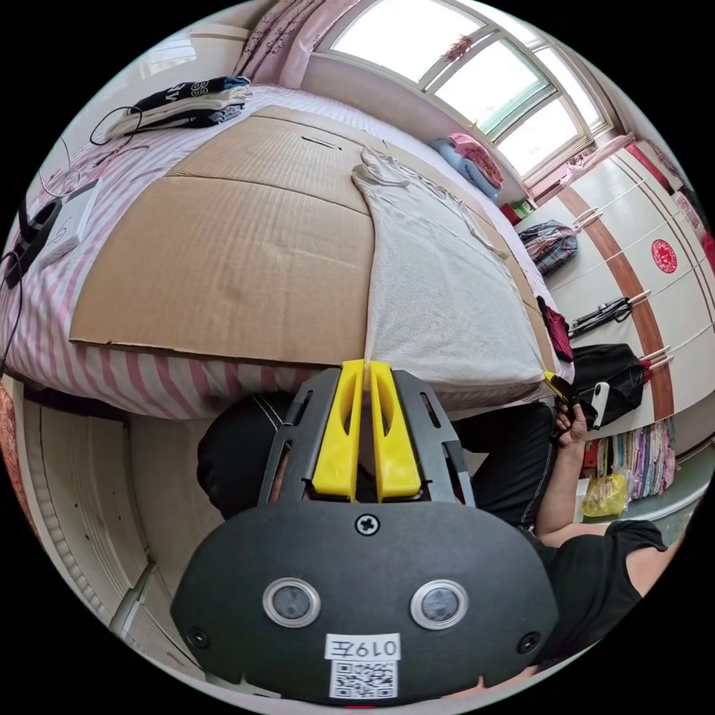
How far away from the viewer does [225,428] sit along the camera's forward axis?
221mm

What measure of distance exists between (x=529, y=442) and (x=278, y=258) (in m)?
0.897

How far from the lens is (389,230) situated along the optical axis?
1.341 feet

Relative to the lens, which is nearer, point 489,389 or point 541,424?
point 489,389

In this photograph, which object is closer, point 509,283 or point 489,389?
point 489,389

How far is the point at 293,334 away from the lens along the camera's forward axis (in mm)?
251

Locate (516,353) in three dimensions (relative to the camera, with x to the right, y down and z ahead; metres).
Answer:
(0.498, -0.031, 0.559)

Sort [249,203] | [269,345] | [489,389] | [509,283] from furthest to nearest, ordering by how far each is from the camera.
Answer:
1. [509,283]
2. [489,389]
3. [249,203]
4. [269,345]

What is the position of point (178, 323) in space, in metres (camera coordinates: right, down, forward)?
(-0.207, -0.045, 0.184)

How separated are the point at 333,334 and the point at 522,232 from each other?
3587mm

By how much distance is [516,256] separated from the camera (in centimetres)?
124.1

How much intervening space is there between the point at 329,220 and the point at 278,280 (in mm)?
182

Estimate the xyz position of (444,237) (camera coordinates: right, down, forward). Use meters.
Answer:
(0.259, -0.386, 0.547)

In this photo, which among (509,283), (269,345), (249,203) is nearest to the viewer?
(269,345)

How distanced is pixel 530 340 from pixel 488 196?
2.444 meters

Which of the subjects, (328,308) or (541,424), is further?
(541,424)

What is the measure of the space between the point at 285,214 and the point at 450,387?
438 millimetres

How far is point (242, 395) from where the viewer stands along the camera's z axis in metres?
0.276

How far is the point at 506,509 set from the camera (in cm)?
48.8

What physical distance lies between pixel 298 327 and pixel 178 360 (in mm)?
155

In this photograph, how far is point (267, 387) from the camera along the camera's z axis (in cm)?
27.7

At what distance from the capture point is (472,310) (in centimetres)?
48.6

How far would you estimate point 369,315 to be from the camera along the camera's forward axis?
0.307 metres
